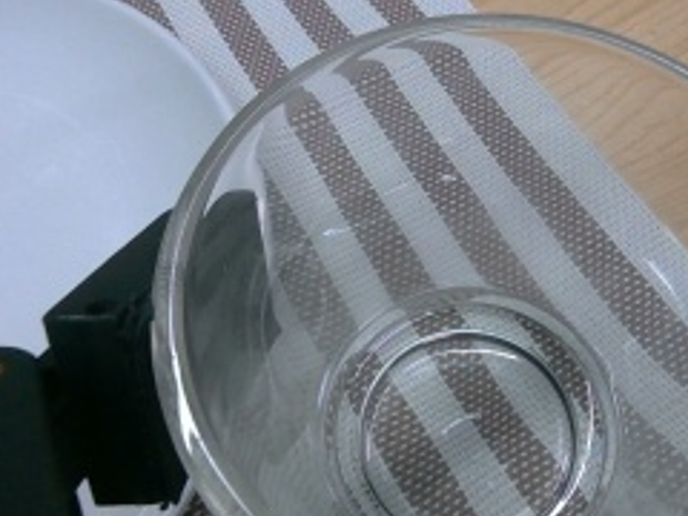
Please report the distance between the lens and the surface at x=10, y=376.
(A) 2.9 in
(B) 4.8 in
(C) 1.7 in
(D) 1.0 in
-> A
How far away does the surface at x=150, y=362 sit from the point where this was shot?
(A) 1.9 in
(B) 3.0 in
(C) 4.9 in
-> B
Could you estimate how far the surface at x=182, y=170 is from the camera?
(A) 6.7 in
(B) 3.9 in
-> A
How far is the surface at x=113, y=98 away from the surface at x=182, y=170?
-> 1.4 in.
Compare the surface at x=113, y=98 with the surface at x=351, y=394: which one is closer to the camera?
(A) the surface at x=113, y=98
(B) the surface at x=351, y=394
-> B
